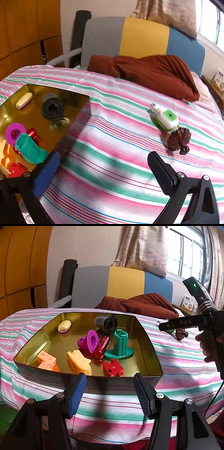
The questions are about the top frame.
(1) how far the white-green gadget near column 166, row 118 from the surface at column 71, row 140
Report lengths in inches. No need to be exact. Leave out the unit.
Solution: 8
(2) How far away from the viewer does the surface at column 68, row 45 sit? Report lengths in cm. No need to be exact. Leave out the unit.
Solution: 112
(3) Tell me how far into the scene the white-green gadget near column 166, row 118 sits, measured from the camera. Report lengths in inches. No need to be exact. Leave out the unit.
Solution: 9
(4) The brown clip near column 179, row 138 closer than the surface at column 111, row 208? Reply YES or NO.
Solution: NO
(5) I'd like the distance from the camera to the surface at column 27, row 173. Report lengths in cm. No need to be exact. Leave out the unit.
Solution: 5
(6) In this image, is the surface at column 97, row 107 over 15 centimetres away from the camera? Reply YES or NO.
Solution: YES
